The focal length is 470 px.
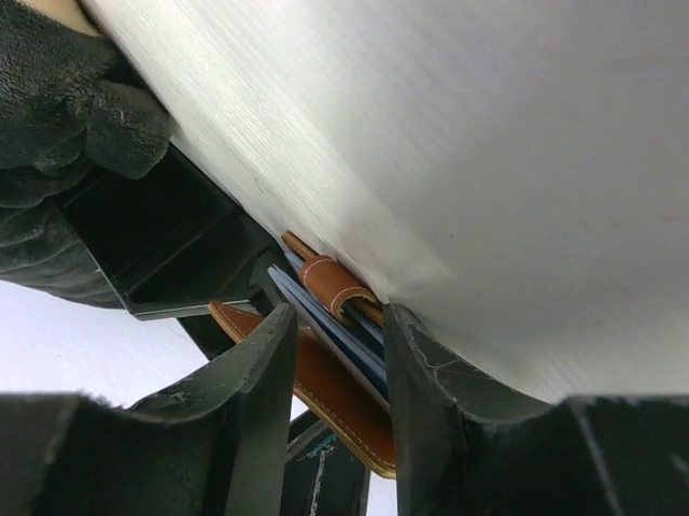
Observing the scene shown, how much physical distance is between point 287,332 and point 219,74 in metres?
0.071

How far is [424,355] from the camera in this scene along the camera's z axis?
9.8 centimetres

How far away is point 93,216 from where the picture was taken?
10.54 inches

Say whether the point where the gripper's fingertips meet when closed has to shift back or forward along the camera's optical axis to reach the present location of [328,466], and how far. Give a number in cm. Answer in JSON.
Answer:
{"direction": "forward", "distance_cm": 6.7}

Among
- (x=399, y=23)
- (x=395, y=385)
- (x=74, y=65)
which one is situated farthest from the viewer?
(x=74, y=65)

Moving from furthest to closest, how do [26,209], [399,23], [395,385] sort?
[26,209], [395,385], [399,23]

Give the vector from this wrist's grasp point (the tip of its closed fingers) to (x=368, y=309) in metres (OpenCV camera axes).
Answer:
(0.010, 0.000, 0.011)

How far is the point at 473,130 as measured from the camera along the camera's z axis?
0.057 meters

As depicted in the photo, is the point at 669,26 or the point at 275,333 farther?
the point at 275,333

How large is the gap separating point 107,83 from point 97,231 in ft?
0.300

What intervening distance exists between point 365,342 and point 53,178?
0.670 ft

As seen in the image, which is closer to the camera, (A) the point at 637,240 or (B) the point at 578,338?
(A) the point at 637,240

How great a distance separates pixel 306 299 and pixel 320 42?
0.120 metres

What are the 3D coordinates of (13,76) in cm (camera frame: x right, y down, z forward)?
(-12.9, -7.1, 18.0)

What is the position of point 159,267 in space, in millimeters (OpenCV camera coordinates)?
(-94, 5, 236)

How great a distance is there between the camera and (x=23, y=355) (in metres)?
0.707

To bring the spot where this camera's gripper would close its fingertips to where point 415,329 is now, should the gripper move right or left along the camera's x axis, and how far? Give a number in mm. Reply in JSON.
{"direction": "right", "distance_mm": 20}

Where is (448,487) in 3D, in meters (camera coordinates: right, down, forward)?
(0.014, 0.030, 0.060)

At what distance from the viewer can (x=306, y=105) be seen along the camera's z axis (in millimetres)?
92

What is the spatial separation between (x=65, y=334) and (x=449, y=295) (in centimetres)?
78.0

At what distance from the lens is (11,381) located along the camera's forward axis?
0.697 metres

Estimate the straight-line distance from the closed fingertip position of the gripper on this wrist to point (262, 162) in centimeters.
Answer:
5.5

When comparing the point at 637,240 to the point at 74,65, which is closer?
the point at 637,240

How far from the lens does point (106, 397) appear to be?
715mm

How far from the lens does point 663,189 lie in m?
0.042

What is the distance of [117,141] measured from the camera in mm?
216
